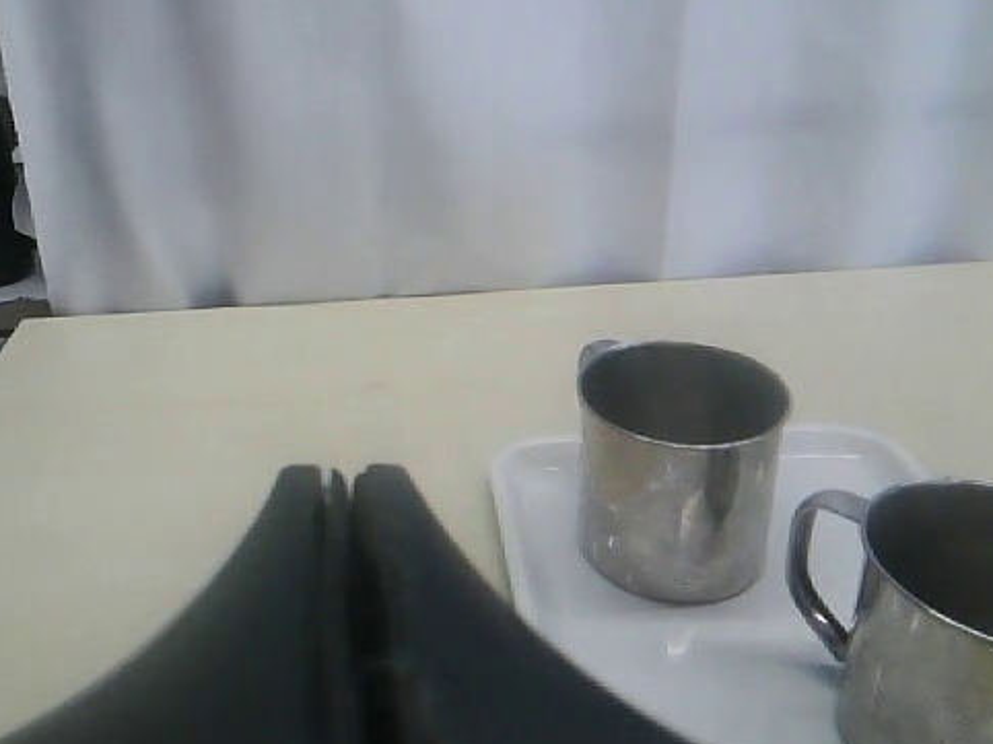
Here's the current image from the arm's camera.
narrower than 5.4 cm, the steel mug seen at [682, 421]? Answer yes or no.
no
In this image, which is closer: the tray or the steel mug seen at [682, 421]? Reply in plain English.
The nearer one is the tray.
What does the steel mug seen at [682, 421] measure lengthwise? A rough figure will do. Reply in plain English.
It's 11 cm long.
